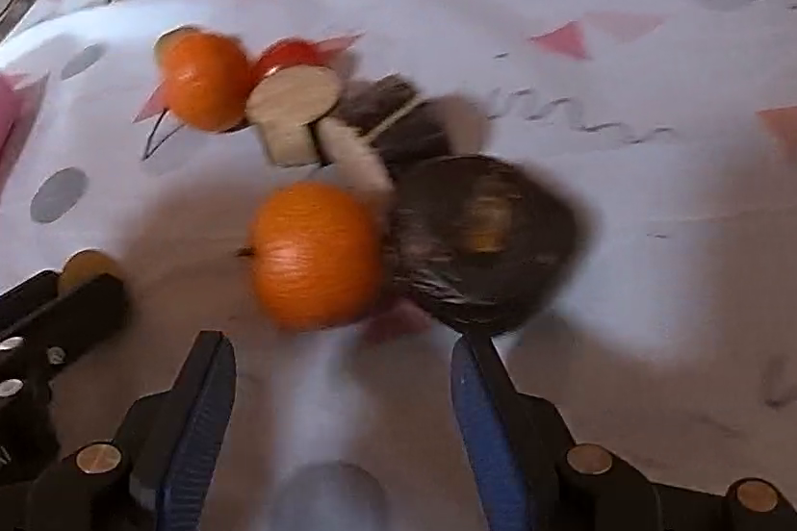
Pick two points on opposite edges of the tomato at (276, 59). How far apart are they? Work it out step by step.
Physical span: about 2.7 cm
Opposite edges: (252, 66), (318, 48)
Apparent span = sqrt((318 - 252)^2 + (66 - 48)^2) = 68 px
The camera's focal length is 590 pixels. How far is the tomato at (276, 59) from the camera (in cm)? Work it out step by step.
Depth = focal length * physical span / apparent span = 590 * 2.7 / 68 = 23.4 cm
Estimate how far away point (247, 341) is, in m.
0.166
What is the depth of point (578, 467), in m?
0.072
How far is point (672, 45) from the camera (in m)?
0.192
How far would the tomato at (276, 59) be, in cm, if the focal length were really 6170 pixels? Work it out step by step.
Depth = focal length * physical span / apparent span = 6170 * 2.7 / 68 = 245.0 cm
